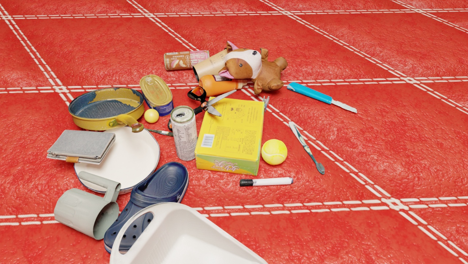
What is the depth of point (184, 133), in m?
0.799
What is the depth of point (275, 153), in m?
0.814
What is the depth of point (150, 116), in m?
0.924
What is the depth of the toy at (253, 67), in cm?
99.2
